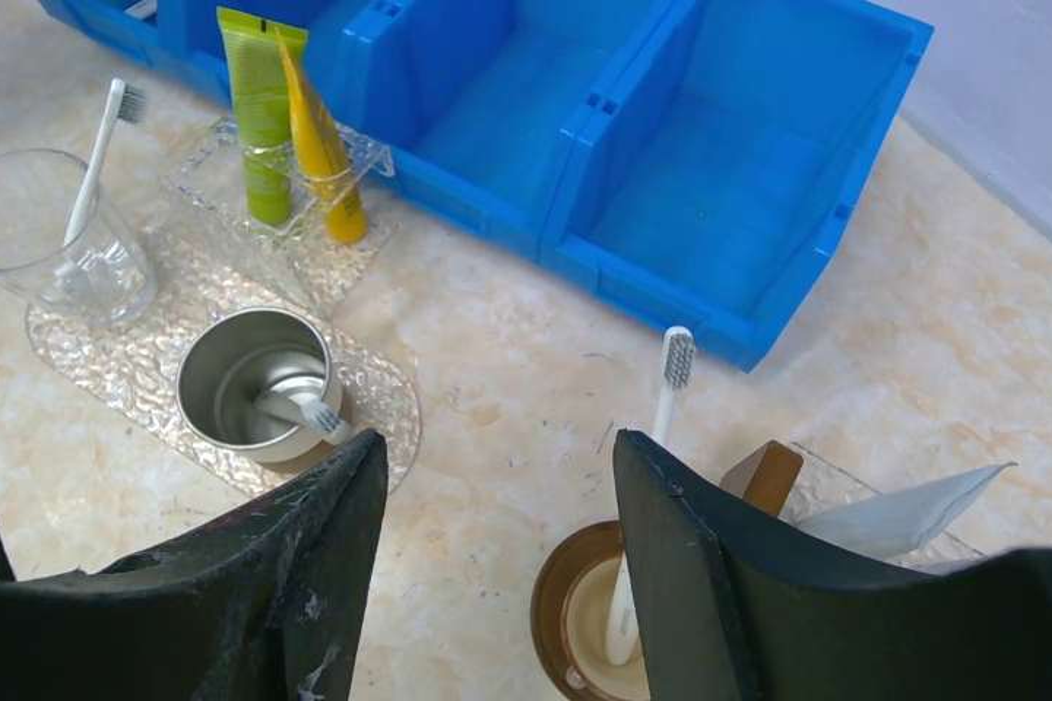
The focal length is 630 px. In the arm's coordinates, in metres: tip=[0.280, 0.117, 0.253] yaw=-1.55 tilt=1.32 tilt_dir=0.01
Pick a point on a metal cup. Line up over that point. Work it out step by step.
Metal cup: at (259, 354)
Where the gripper would land: (490, 569)
Gap right in the picture ≈ -0.137 m
Gap up in the picture ≈ 0.112 m
Picture right, in the arm's axes = (cos(yaw), sin(yaw)) = (cos(-1.55), sin(-1.55)) = (0.021, -1.000)
Picture up, in the arm's axes = (-sin(yaw), cos(yaw)) = (1.000, 0.021)
Move = gap right × picture right + gap up × picture up = -0.137 × (0.021, -1.000) + 0.112 × (1.000, 0.021) = (0.109, 0.139) m
New position = tip + move = (0.280, 0.117) + (0.109, 0.139) = (0.389, 0.256) m
Length of the move = √(0.109² + 0.139²) = 0.177 m
Lined up already (within 0.02 m)? 0.177 ≥ 0.02, so no
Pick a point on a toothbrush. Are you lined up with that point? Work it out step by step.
Toothbrush: at (677, 342)
Where the gripper would land: (490, 569)
Gap right in the picture ≈ 0.065 m
Gap up in the picture ≈ 0.059 m
Picture right, in the arm's axes = (cos(yaw), sin(yaw)) = (cos(-1.55), sin(-1.55)) = (0.021, -1.000)
Picture up, in the arm's axes = (-sin(yaw), cos(yaw)) = (1.000, 0.021)
Move = gap right × picture right + gap up × picture up = 0.065 × (0.021, -1.000) + 0.059 × (1.000, 0.021) = (0.060, -0.064) m
New position = tip + move = (0.280, 0.117) + (0.060, -0.064) = (0.340, 0.053) m
Length of the move = √(0.060² + (-0.064)²) = 0.088 m
Lined up (within 0.02 m)? 0.088 ≥ 0.02, so no
